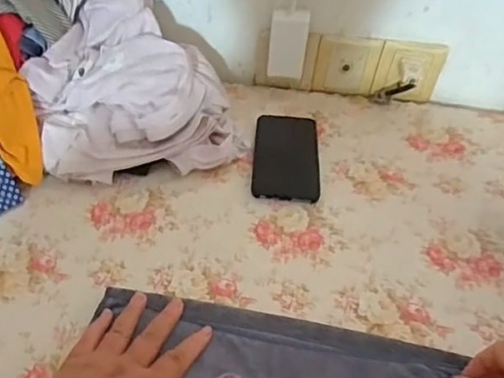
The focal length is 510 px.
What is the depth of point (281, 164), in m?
0.637
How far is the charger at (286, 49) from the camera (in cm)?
69.1
